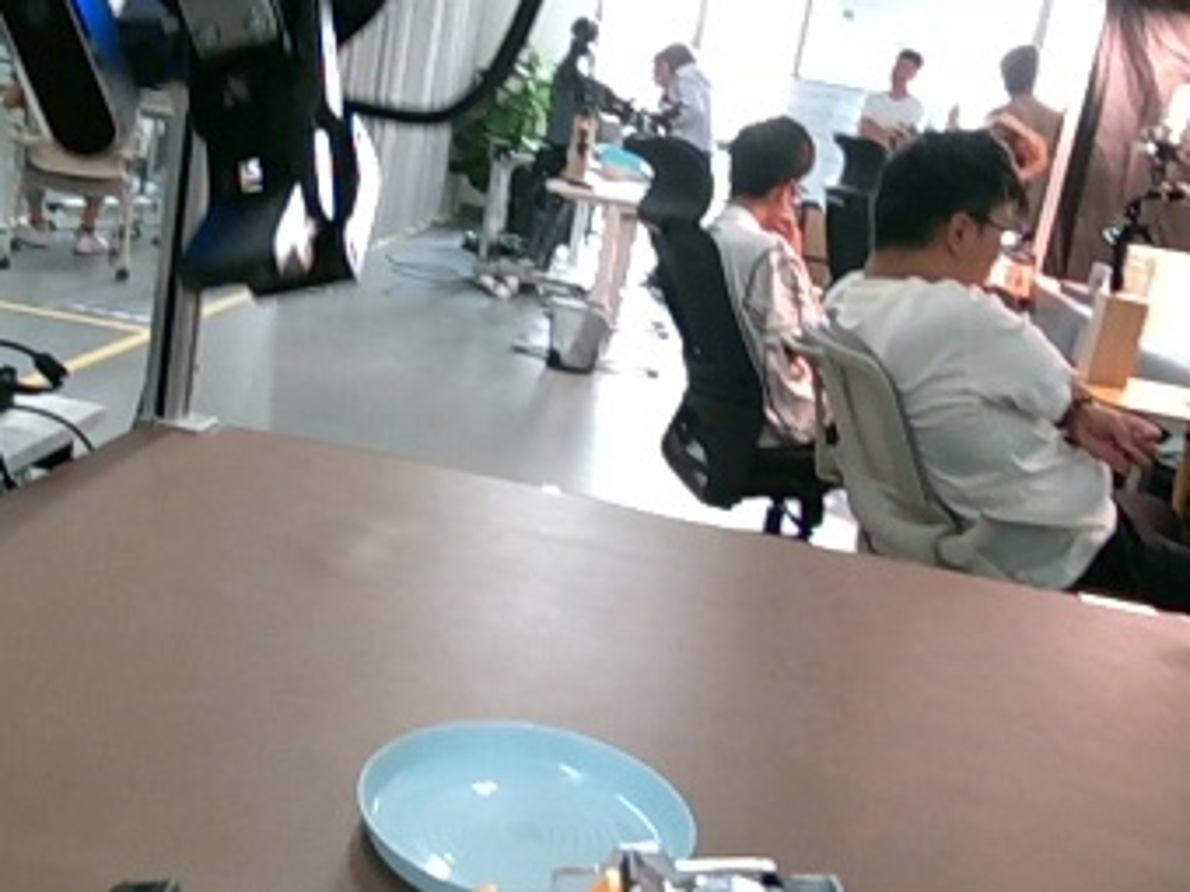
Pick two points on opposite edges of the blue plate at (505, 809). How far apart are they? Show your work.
Real size ≈ 18.0 cm
Edges: (362, 812), (680, 799)
Size in the image = √((680 - 362)² + (812 - 799)²) = 318 px
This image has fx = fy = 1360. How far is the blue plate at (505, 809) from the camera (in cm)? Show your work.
Distance from the camera = focal length × real size / size in the image = 1360 × 18.0 / 318 = 77.0 cm
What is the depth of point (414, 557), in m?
1.173
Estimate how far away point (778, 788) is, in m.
0.867
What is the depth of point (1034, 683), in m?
1.134
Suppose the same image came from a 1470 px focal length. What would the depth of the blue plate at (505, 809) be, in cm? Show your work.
Distance from the camera = focal length × real size / size in the image = 1470 × 18.0 / 318 = 83.2 cm
